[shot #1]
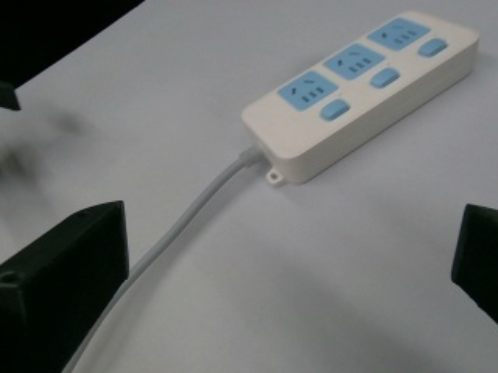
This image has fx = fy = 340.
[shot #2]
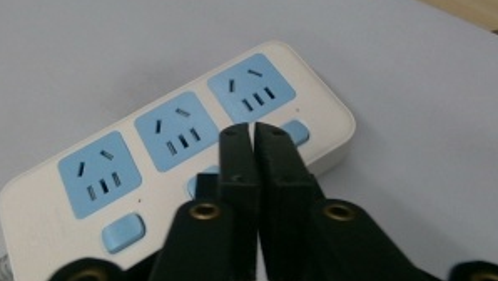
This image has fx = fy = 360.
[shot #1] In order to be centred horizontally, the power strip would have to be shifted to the left.
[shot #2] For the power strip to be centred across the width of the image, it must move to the right.
